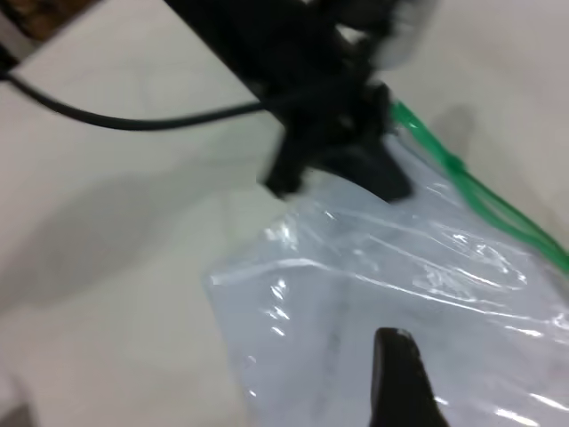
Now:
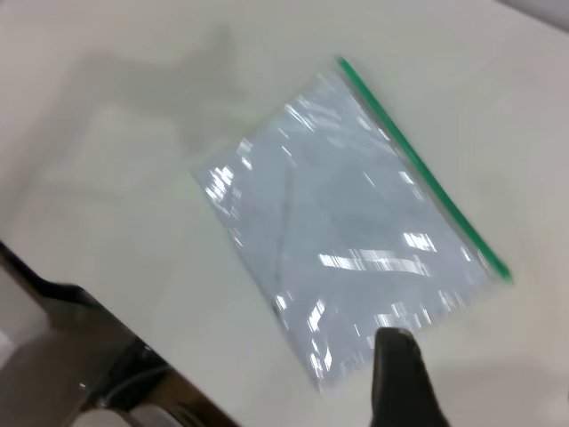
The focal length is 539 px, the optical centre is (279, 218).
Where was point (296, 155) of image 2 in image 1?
[372, 259]
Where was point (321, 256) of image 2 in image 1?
out of view
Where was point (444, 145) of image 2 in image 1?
out of view
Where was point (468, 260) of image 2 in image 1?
out of view
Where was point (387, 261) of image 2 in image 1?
out of view
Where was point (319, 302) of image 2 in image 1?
out of view
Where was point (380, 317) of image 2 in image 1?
out of view
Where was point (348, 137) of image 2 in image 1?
[469, 252]
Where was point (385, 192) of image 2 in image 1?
[515, 372]
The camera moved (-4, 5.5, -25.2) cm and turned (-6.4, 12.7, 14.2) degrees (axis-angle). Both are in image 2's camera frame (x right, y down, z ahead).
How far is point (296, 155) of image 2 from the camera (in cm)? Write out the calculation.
Same point in image 1: (372, 259)
Lens distortion: small
With the camera's turn undone = (372, 259) rotated by (6.4, -12.7, -14.2) degrees = (252, 190)
Shift in x = 252 − 296 = -44 px
Pixels from centre = 252 − 279 = -27 px
Depth = (focal length × move right − pixels from centre × move ahead) ÷ shift = (539 × (-4) − (-27) × (-25.2)) ÷ (-44) = (-2156 − 680.4) ÷ (-44) = -2836.4 ÷ (-44) = 64.5 cm
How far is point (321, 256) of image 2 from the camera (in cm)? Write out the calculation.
Same point in image 1: out of view, so can't triangulate
Estimated depth ≈ 60.5 cm
